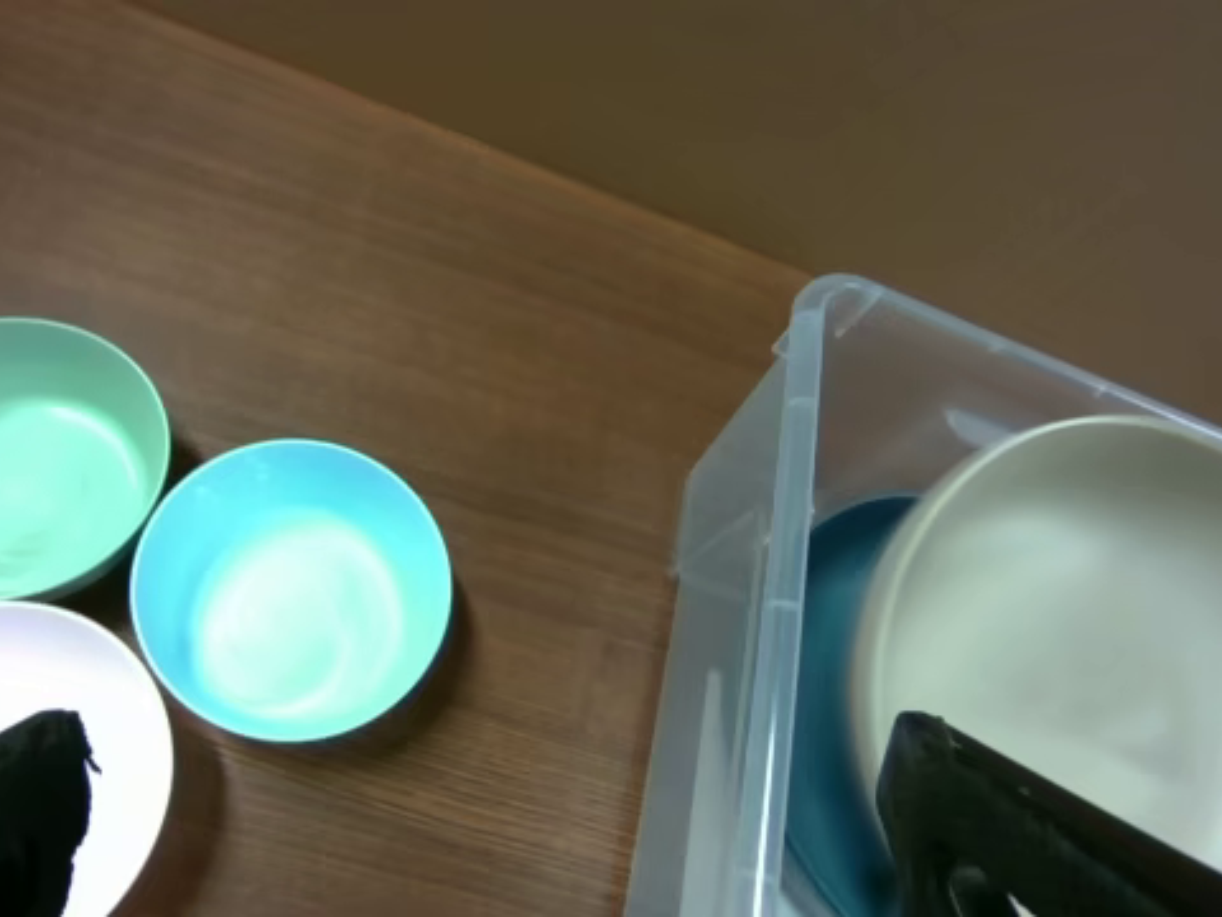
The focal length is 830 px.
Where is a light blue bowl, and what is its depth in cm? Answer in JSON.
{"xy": [294, 589], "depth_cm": 36.1}
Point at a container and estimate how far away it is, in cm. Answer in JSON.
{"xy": [892, 390], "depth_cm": 37.0}
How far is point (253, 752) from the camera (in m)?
0.330
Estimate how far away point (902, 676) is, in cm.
30.2
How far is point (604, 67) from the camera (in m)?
0.455
